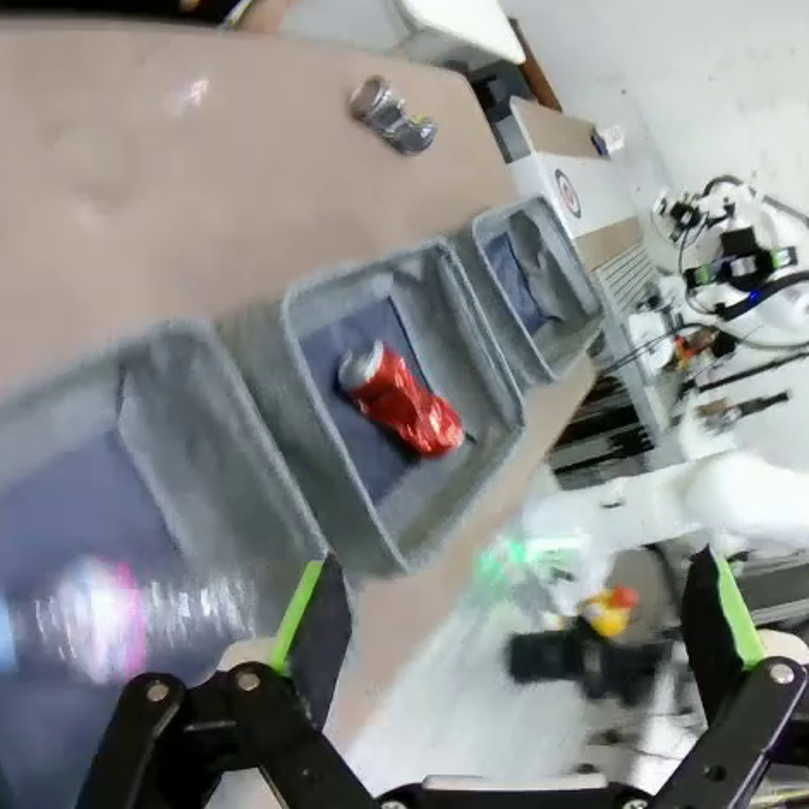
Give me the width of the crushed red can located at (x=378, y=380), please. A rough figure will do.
49 mm.
